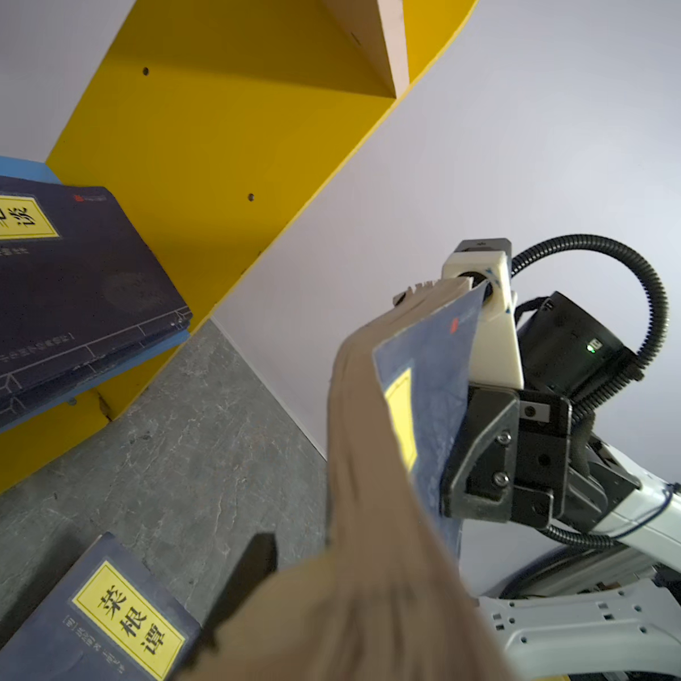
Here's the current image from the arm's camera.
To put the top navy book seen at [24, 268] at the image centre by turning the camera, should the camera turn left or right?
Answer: left
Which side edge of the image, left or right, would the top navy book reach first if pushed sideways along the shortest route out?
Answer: left
